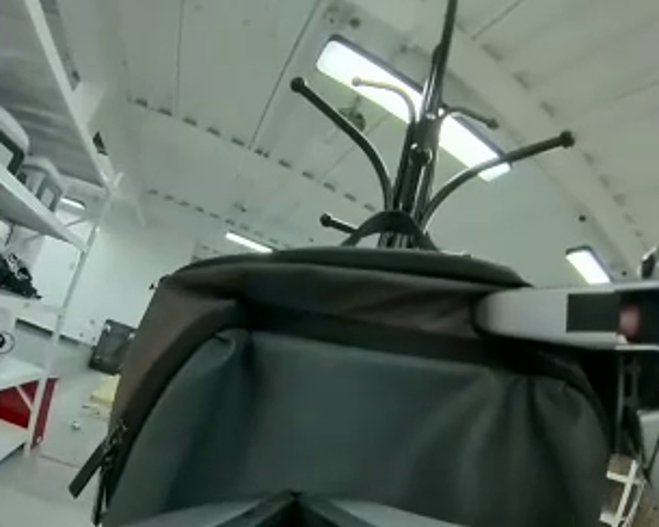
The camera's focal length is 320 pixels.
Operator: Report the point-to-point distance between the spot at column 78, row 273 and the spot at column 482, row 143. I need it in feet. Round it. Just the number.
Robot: 8
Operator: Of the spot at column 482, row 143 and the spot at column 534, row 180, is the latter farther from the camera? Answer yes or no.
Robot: Yes.
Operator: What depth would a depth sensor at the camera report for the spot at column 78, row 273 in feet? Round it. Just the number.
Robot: 6
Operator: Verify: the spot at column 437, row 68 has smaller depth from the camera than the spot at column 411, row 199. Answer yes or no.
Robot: No.
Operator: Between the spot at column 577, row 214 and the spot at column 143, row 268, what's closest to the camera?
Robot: spot at column 577, row 214
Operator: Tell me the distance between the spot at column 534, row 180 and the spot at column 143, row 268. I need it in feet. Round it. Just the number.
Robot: 16
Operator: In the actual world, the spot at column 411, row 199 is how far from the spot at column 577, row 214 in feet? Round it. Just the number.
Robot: 9
